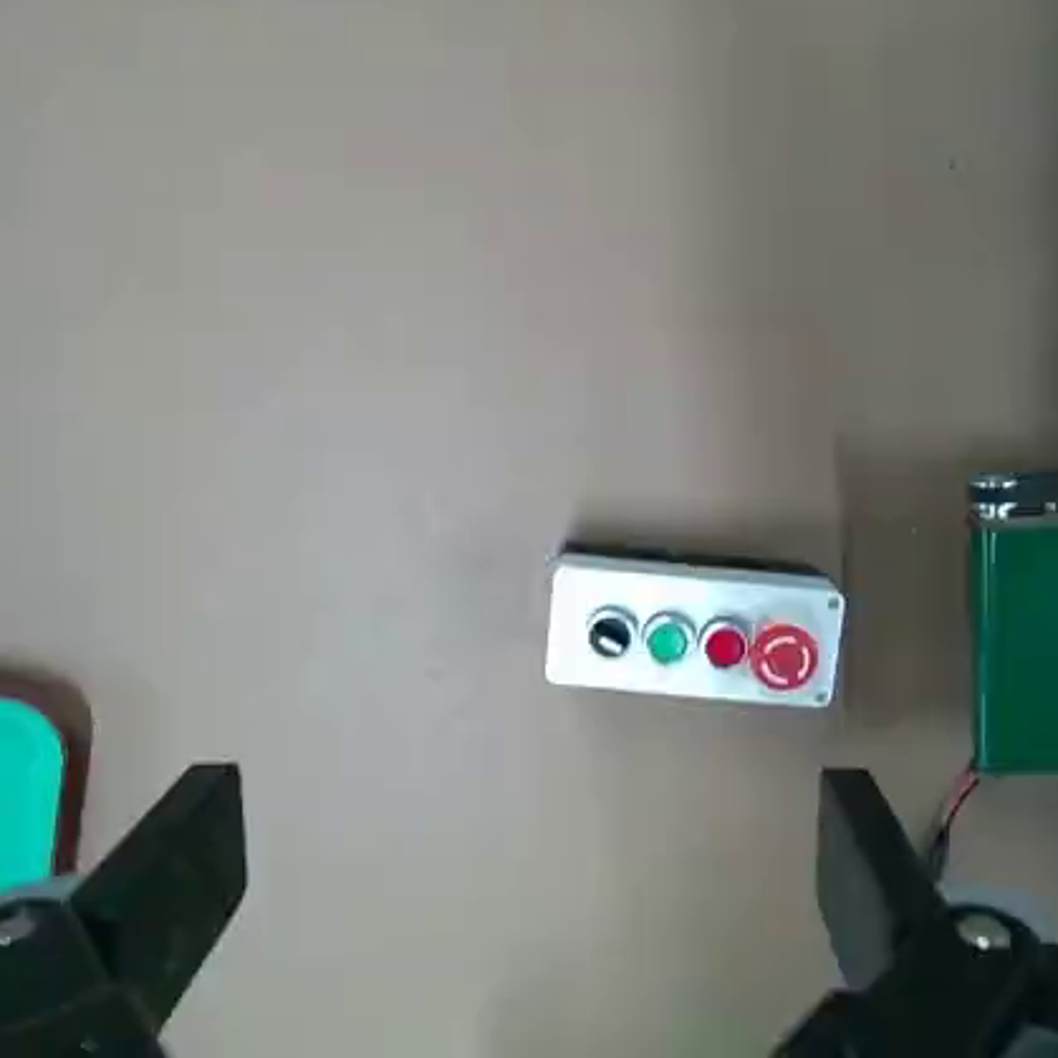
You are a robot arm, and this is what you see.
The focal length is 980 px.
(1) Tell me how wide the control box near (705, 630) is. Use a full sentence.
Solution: The real-world width of the control box near (705, 630) is close to 7.6 centimeters.
